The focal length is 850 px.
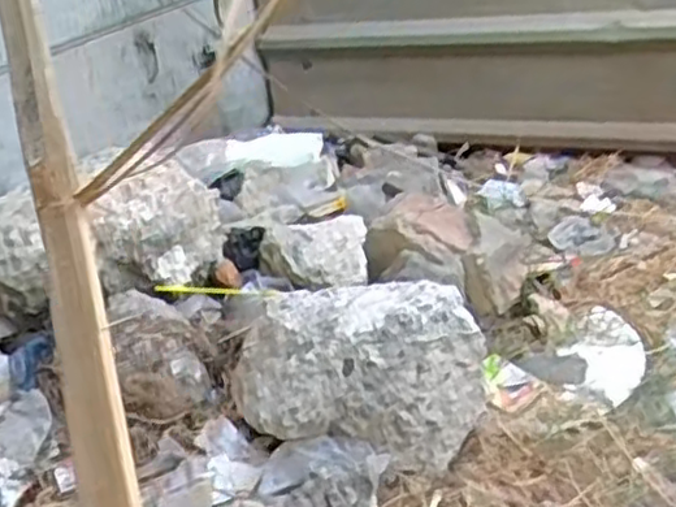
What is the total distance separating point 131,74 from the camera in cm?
185.5

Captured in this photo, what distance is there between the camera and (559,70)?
1905 mm

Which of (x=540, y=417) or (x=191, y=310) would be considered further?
(x=191, y=310)

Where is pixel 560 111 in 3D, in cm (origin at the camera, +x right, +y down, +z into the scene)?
(50.4, -32.2, 193.0)

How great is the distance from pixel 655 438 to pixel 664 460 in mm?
44

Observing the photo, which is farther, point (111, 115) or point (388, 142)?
point (388, 142)

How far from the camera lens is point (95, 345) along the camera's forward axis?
0.26 meters

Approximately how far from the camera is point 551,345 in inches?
52.89

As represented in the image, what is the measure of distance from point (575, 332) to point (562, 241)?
269mm

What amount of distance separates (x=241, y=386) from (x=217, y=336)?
15.6 cm

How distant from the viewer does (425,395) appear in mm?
1094

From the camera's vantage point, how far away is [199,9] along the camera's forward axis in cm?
199.3

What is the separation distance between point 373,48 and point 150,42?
0.55 meters

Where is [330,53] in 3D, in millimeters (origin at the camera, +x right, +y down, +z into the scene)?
(-18, -501, 2126)

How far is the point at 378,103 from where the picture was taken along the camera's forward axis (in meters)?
2.15

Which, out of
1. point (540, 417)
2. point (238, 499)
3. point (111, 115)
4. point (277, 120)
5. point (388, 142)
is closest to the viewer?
point (238, 499)

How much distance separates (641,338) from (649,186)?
0.55 m

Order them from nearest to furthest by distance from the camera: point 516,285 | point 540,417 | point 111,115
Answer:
point 540,417 → point 516,285 → point 111,115

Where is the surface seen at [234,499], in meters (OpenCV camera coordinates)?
(-0.135, 0.323, 1.107)

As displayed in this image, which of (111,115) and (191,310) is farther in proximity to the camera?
(111,115)

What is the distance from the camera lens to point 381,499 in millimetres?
1107

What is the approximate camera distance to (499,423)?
1.21 metres

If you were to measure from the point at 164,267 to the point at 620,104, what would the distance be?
1084 mm
